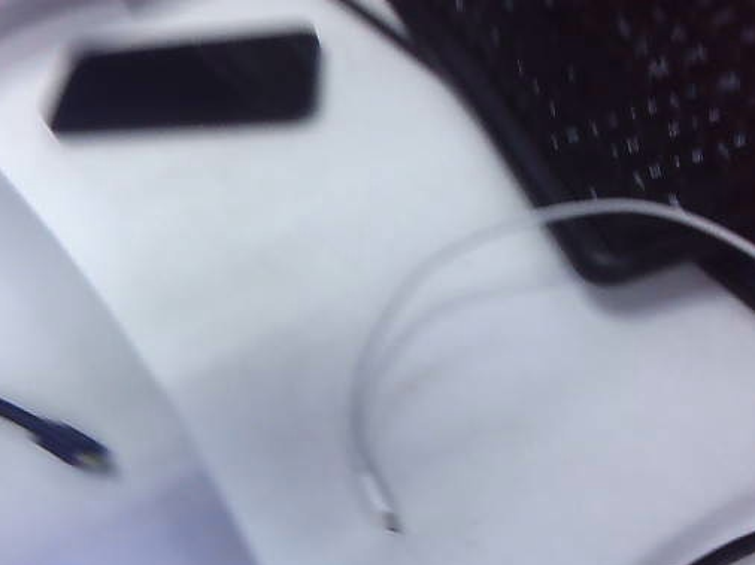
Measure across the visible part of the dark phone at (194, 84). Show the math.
Real size ≈ 16.6 cm
Edges: (60, 98), (317, 73)
Size in the image = sqrt((317 - 60)^2 + (98 - 73)^2) = 258 px
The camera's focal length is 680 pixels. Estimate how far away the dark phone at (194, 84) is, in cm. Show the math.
Depth = focal length * real size / size in the image = 680 * 16.6 / 258 = 43.8 cm
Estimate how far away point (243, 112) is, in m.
0.407
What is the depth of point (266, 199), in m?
0.379
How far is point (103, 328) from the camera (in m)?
0.383
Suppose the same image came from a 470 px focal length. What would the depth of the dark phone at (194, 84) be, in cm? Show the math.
Depth = focal length * real size / size in the image = 470 * 16.6 / 258 = 30.2 cm
